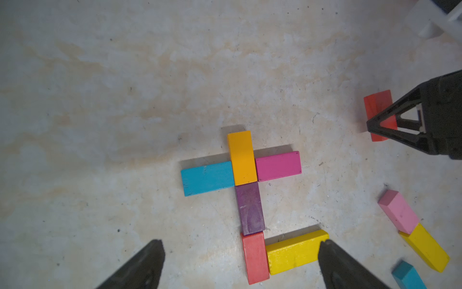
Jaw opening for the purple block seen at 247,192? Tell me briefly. Close to 2.8 centimeters.
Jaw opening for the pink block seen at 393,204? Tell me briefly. Close to 3.4 centimeters.
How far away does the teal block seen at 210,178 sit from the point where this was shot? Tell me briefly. Close to 18.9 centimeters.
